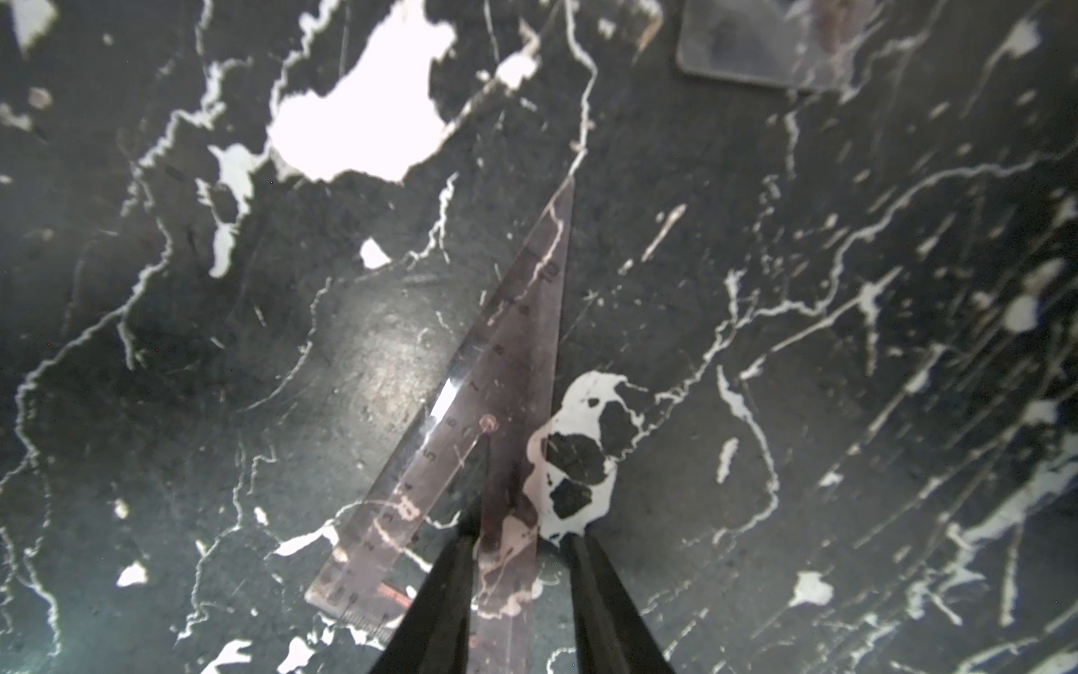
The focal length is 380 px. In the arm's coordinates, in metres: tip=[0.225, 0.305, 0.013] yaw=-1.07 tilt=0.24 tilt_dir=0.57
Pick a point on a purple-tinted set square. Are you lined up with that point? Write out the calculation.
Purple-tinted set square: pixel (513, 360)
Spot straight below the gripper: (526, 550)
Error right in the image ≈ -0.003 m
Error up in the image ≈ 0.047 m
Image right, in the arm's axes = (cos(yaw), sin(yaw)) = (cos(-1.07), sin(-1.07)) = (0.480, -0.877)
Image up, in the arm's axes = (-sin(yaw), cos(yaw)) = (0.877, 0.480)
Move = error right · image right + error up · image up = -0.003 · (0.480, -0.877) + 0.047 · (0.877, 0.480) = (0.040, 0.025) m
Goal = tip + move = (0.225, 0.305) + (0.040, 0.025) = (0.265, 0.330) m
Length of the move = √(0.040² + 0.025²) = 0.047 m
Lined up (within 0.02 m)? 0.047 ≥ 0.02, so no
